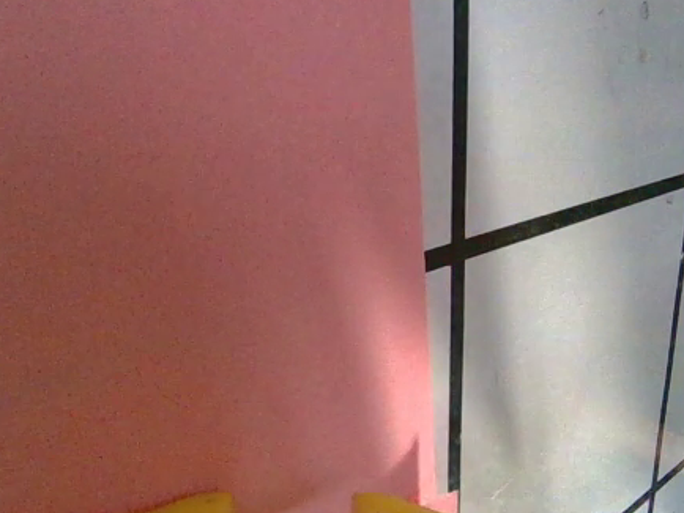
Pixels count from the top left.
Input: Note to self: check how much farther pixel (673, 406) is from the camera than pixel (385, 329). Measure in centimetres.
Output: Approximately 9.7 centimeters.
Input: Farther one, pixel (205, 482) or pixel (44, 21)?
Output: Pixel (205, 482).
Input: What's the distance to pixel (300, 493) from the camera position? Measure in centimetres.
Output: Approximately 10.0 centimeters.
Input: please estimate depth for pixel (454, 5)
Measure in centimetres.
Output: Approximately 10.5 centimeters.
Input: Looking at this photo, what's the depth of pixel (669, 246)? Measure in centimetres.
Output: Approximately 17.8 centimeters.
Input: Measure how far pixel (669, 246) and pixel (454, 5) are from each other. Measure in centimetres.
Output: Approximately 10.9 centimeters.
